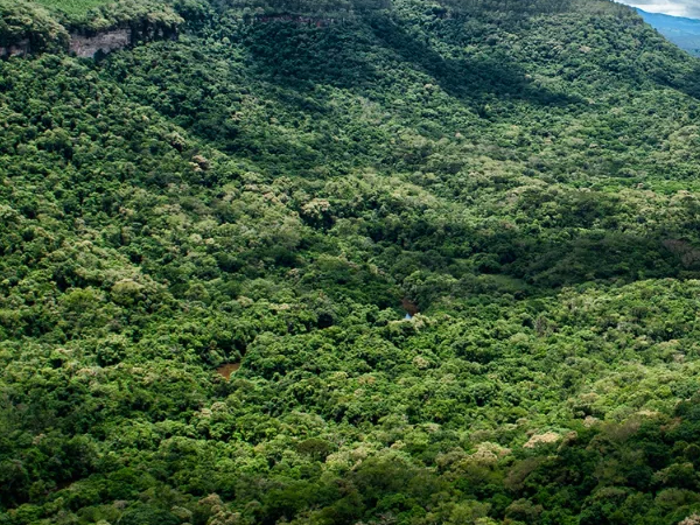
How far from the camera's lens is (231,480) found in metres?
74.2

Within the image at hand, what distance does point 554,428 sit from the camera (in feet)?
250

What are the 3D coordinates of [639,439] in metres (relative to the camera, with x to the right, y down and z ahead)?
(21.66, 13.33, 68.82)

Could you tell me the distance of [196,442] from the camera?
266 ft

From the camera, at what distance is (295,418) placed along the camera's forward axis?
84768mm

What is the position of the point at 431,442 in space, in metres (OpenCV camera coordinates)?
(7.15, 14.20, 77.85)

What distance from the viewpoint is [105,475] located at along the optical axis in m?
75.8

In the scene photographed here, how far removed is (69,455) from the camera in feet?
260

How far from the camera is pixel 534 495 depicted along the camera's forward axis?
65847 millimetres

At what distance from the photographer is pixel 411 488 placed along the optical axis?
69.7 meters

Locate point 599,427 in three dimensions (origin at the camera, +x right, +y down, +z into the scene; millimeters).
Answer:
(19592, 12993, 72834)

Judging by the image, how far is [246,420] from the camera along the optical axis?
8406cm
